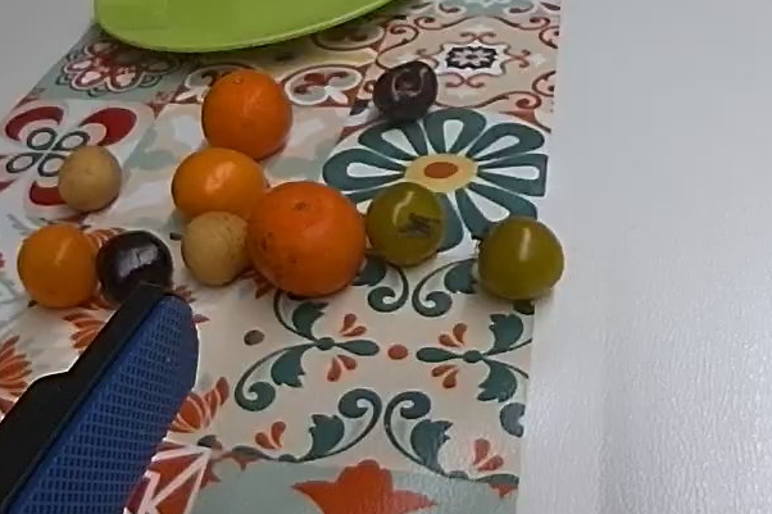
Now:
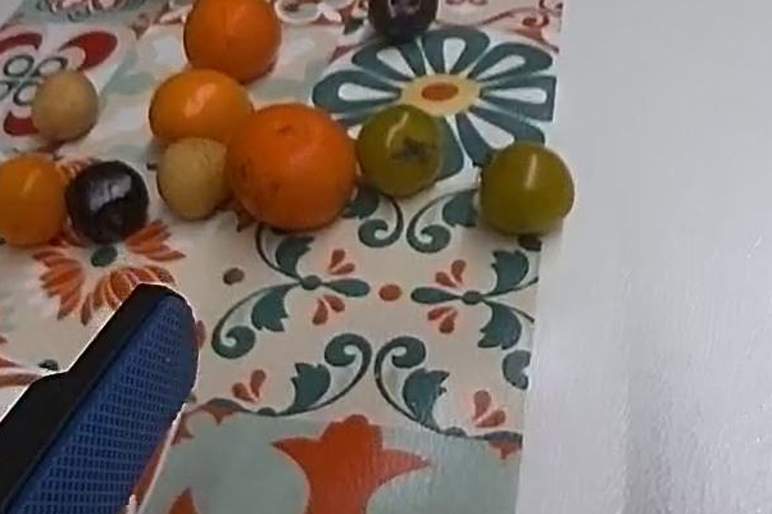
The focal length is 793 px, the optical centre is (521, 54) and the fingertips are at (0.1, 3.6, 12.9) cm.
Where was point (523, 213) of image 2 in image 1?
[518, 281]
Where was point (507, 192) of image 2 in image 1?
[503, 262]
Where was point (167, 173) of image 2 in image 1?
[190, 244]
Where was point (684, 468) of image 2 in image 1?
[664, 505]
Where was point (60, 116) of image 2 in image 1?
[86, 188]
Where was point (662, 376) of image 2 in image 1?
[645, 424]
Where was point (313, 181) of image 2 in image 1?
[326, 252]
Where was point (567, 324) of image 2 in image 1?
[559, 379]
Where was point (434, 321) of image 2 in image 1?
[437, 377]
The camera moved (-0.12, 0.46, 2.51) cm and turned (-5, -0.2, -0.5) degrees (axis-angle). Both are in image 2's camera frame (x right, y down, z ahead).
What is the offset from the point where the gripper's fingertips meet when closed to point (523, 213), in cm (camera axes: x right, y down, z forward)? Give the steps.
Match in image 1: (518, 281)
Lens distortion: small
Corrected for the turn = (518, 281) rotated by (5, 0.2, 0.5) degrees = (519, 208)
Shift in y = 208 - 213 = -5 px, too small to triangulate
Depth by eye: about 22.8 cm
Right of the camera = (x - centre x) * depth / focal length = (523 - 521) * 22.8 / 793 = 0.1 cm
Down from the camera = (y - centre y) * depth / focal length = (213 - 54) * 22.8 / 793 = 4.6 cm
Offset = (right, down, depth) - fingertips = (0.1, 4.6, 22.8) - (0.1, 3.6, 12.9) = (0.0, 1.0, 9.9) cm
If I closed now, would that point be between the fingertips? no
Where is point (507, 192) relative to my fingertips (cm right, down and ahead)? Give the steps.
Match in image 1: (503, 262)
Lens distortion: small
Corrected for the turn = (503, 262) rotated by (5, 0.2, 0.5) degrees = (505, 189)
Shift in y = 189 - 192 = -3 px, too small to triangulate
Depth by eye: about 22.9 cm
Right of the camera = (x - centre x) * depth / focal length = (507 - 521) * 22.9 / 793 = -0.4 cm
Down from the camera = (y - centre y) * depth / focal length = (192 - 54) * 22.9 / 793 = 4.0 cm
Offset = (right, down, depth) - fingertips = (-0.4, 4.0, 22.9) - (0.1, 3.6, 12.9) = (-0.5, 0.4, 10.0) cm
If I closed now, would that point be between the fingertips? no
